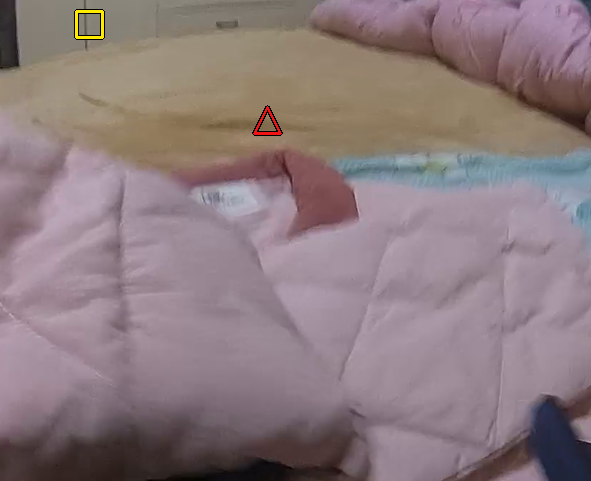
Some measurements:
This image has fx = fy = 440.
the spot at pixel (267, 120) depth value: 60.3 cm
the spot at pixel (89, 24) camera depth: 199.4 cm
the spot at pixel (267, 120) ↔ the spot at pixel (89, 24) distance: 203.5 cm
